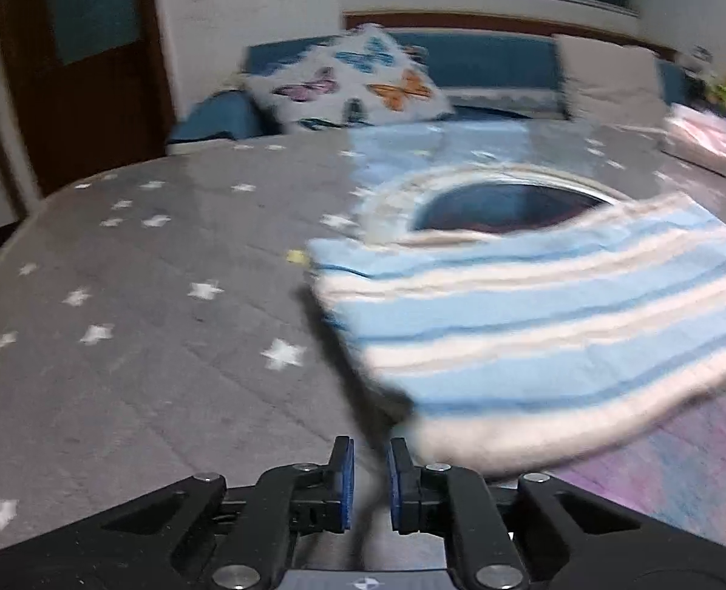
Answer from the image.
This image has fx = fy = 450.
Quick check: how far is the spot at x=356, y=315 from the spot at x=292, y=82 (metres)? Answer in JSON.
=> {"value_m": 1.442}
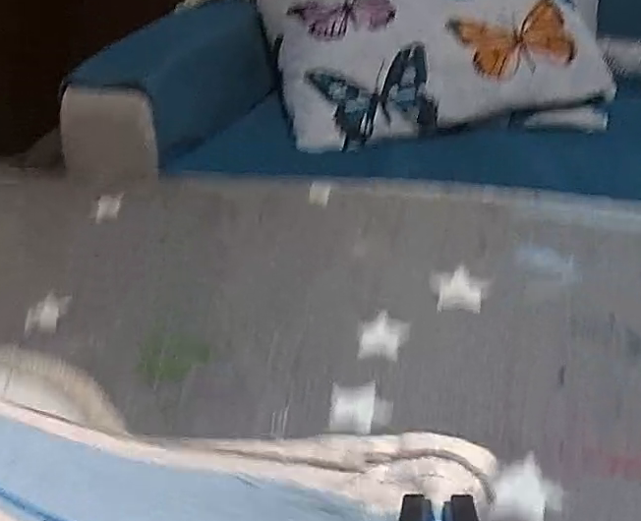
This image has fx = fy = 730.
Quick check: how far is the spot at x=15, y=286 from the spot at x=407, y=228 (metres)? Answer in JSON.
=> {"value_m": 0.218}
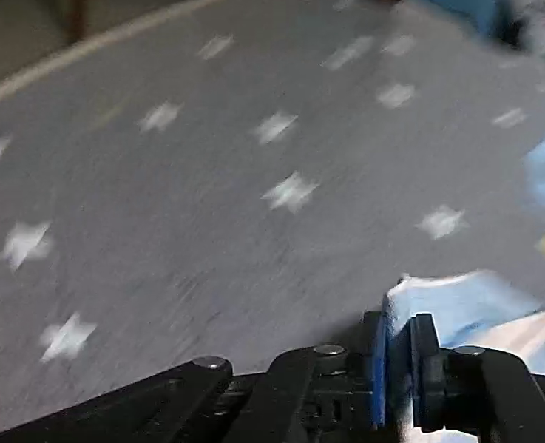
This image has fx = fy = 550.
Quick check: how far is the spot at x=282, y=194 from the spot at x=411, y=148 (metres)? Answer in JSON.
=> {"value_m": 0.111}
